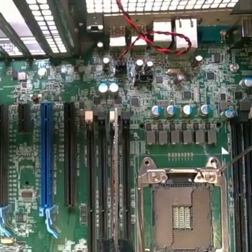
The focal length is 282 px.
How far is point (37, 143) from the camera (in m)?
0.253
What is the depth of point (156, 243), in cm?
23.9
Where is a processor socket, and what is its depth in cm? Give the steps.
Pixel: (178, 214)
Opposite edges: (136, 213), (228, 213)
Size in pixels = 228 - 136 = 92 px
Real size ~ 7.8 cm
Depth = focal length * real size / size in pixels = 282 * 7.8 / 92 = 23.9 cm
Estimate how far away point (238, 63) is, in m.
0.246
